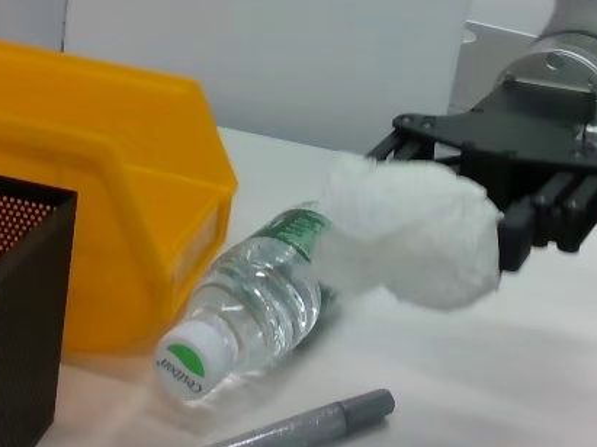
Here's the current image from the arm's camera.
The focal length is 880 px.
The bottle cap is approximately 1.3 inches in width.
